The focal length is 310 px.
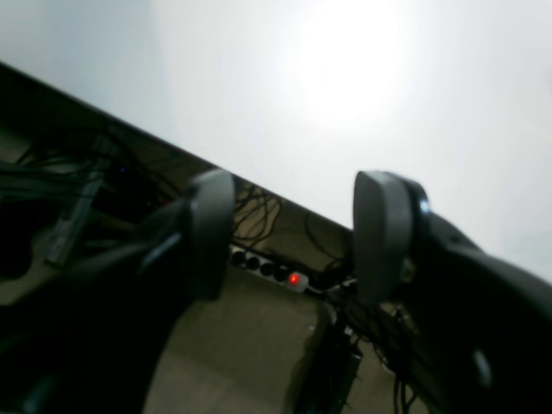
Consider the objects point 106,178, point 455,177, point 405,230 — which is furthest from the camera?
point 106,178

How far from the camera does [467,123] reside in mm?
208

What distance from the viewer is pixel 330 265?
3.119 ft

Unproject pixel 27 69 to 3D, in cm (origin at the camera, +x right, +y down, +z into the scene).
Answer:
(-15.9, -8.8, 21.0)

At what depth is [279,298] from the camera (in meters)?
0.967

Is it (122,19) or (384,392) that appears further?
(384,392)

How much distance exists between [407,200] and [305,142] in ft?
0.436

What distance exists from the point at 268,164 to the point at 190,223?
130mm

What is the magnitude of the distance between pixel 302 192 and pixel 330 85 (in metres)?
0.074

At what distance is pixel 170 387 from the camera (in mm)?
955

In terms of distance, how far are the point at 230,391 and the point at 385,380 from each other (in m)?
0.478

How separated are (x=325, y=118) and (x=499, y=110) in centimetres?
12.3

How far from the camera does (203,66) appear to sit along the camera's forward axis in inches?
8.26

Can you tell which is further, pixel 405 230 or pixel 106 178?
pixel 106 178

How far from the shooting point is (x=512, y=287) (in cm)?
5.8

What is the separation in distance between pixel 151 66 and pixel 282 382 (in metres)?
0.972

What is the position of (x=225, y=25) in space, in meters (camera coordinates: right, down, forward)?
(-0.033, -0.121, 0.211)

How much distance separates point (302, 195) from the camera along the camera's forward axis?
8.15 inches

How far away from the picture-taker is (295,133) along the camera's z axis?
0.683 feet

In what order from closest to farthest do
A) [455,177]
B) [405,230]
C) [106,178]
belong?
[405,230], [455,177], [106,178]

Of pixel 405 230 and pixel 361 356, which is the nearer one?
pixel 405 230

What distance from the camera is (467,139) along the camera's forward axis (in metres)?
0.208

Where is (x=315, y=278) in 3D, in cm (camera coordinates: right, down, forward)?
(12.1, 21.3, 92.4)
